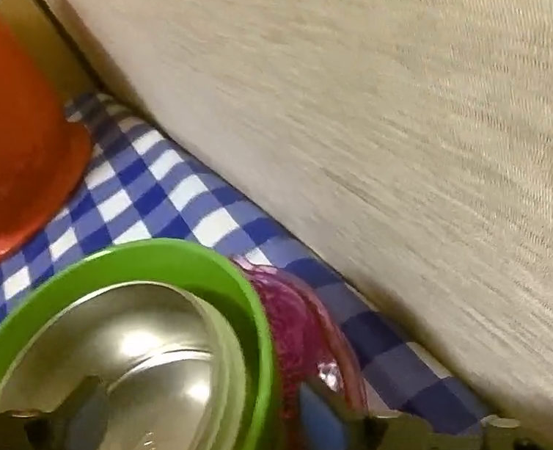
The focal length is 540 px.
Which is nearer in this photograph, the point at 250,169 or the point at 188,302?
the point at 188,302

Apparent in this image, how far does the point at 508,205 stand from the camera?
12.3cm

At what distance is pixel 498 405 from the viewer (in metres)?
0.212

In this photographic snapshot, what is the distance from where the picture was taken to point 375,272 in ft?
0.816

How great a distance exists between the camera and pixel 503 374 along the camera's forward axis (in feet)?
0.620

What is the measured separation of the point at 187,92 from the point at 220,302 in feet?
0.568

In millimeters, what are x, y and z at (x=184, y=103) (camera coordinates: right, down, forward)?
(-59, -81, 353)

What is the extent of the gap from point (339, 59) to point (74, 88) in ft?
1.920

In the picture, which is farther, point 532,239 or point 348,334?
point 348,334

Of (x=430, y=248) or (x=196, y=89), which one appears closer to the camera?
(x=430, y=248)

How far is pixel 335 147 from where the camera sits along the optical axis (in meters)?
0.193

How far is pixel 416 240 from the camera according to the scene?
18.7cm

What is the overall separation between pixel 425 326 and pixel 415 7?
6.39 inches

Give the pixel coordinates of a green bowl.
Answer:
[131,264]

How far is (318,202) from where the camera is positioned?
10.07 inches

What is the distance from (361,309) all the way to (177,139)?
26.3cm

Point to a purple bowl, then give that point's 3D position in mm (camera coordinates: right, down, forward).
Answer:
(307,338), at (13, 44, 212)

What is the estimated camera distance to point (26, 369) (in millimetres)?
211

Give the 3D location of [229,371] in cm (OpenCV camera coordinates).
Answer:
(-1.4, 4.6, 16.8)
